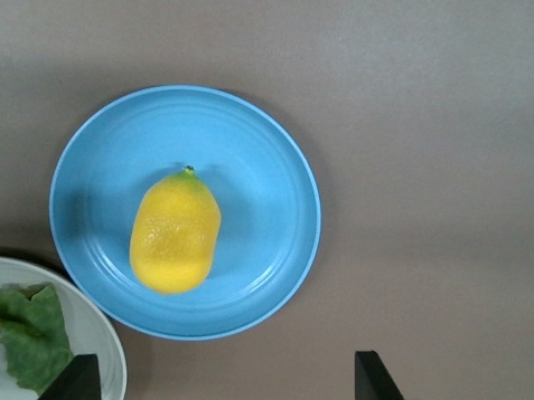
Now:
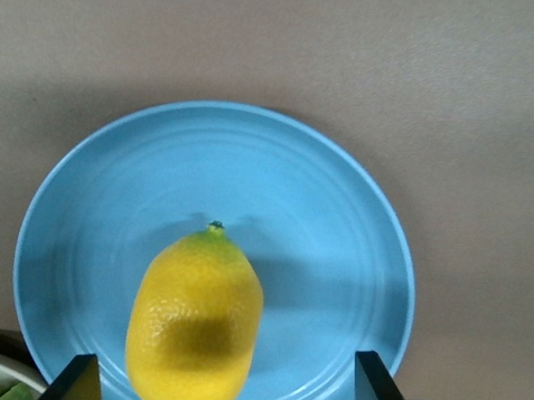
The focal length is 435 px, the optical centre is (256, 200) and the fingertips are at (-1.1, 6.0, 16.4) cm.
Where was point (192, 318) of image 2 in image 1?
[174, 224]
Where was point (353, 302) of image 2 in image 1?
[282, 223]
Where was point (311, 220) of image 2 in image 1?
[255, 167]
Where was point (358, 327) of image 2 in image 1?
[287, 241]
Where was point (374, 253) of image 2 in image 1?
[296, 189]
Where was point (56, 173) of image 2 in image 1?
[78, 135]
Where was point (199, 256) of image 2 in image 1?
[178, 186]
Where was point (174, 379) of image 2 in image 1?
[162, 263]
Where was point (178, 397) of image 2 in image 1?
[165, 275]
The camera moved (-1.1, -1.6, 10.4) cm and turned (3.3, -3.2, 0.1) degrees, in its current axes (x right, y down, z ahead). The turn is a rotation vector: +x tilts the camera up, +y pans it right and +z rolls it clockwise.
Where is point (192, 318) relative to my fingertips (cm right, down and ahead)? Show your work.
In image 1: (174, 224)
Lens distortion: small
Without the rotation = (174, 224) rotated by (-3.3, 3.2, -0.1) degrees = (199, 249)
Shift in y = 249 - 318 = -69 px
Pixels from centre = 249 - 200 = 49 px
Depth = (focal length × move down - pixels from centre × move ahead) / shift = (435 × (-1.6) - 49 × 10.4) / (-69) = (-696 - 509.6) / (-69) = -1205.6 / (-69) = 17.5 cm
Right of the camera = (x - centre x) × depth / focal length = (192 - 256) × 17.5 / 435 = -2.6 cm
Down from the camera = (y - centre y) × depth / focal length = (318 - 200) × 17.5 / 435 = 4.7 cm
Offset = (right, down, depth) - fingertips = (-2.6, 4.7, 17.5) - (-1.1, 6.0, 16.4) = (-1.5, -1.3, 1.1) cm
Is that point where the fingertips would close? maybe
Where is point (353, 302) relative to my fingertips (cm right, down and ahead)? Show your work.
In image 1: (282, 223)
Lens distortion: small
Without the rotation = (282, 223) rotated by (-3.3, 3.2, -0.1) degrees = (307, 248)
Shift in y = 248 - 302 = -54 px
Pixels from centre = 248 - 200 = 48 px
Depth = (focal length × move down - pixels from centre × move ahead) / shift = (435 × (-1.6) - 48 × 10.4) / (-54) = (-696 - 499.2) / (-54) = -1195.2 / (-54) = 22.1 cm
Right of the camera = (x - centre x) × depth / focal length = (353 - 256) × 22.1 / 435 = 4.9 cm
Down from the camera = (y - centre y) × depth / focal length = (302 - 200) × 22.1 / 435 = 5.2 cm
Offset = (right, down, depth) - fingertips = (4.9, 5.2, 22.1) - (-1.1, 6.0, 16.4) = (6.0, -0.8, 5.7) cm
Is that point where the fingertips would close? no
